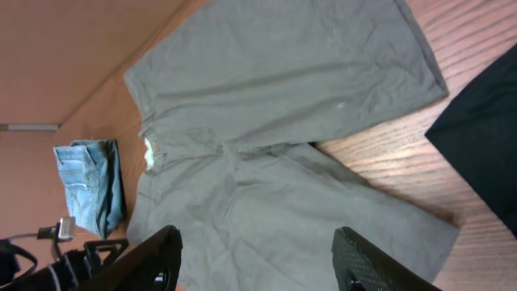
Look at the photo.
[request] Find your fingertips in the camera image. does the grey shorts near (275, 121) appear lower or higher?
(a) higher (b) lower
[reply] (a) higher
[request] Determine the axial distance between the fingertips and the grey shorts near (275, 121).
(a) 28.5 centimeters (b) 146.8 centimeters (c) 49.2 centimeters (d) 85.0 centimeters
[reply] (a) 28.5 centimeters
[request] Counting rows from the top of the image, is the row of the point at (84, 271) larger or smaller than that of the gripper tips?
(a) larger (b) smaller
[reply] (a) larger
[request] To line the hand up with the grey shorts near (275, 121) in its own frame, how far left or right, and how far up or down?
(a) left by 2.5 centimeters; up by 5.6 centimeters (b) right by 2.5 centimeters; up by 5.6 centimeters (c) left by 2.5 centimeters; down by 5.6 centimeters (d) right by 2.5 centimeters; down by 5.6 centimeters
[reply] (d) right by 2.5 centimeters; down by 5.6 centimeters
